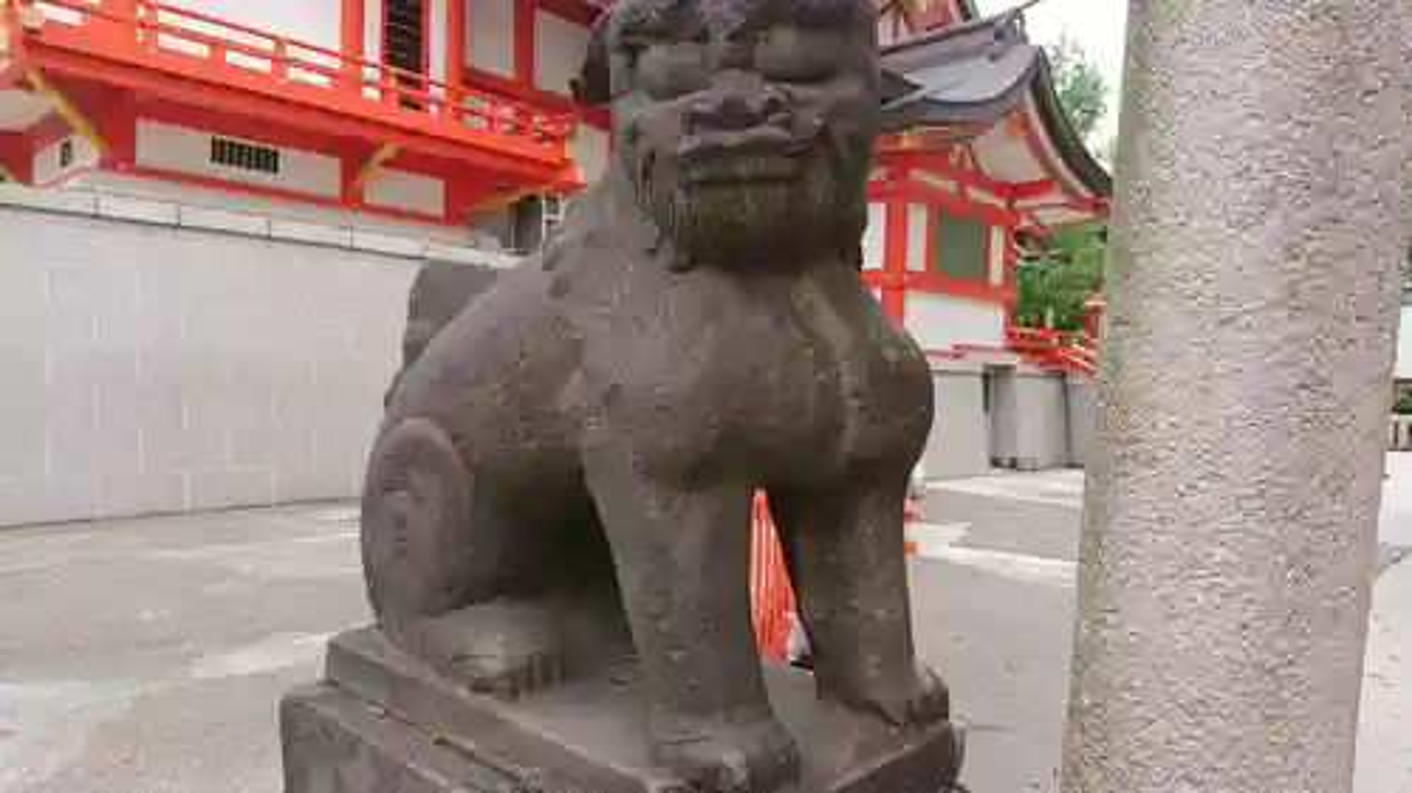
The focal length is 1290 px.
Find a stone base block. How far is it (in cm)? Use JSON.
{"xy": [552, 732], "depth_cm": 141.1}
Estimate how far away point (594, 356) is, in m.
1.369
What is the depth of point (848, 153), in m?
1.317
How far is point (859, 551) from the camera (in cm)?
142.5
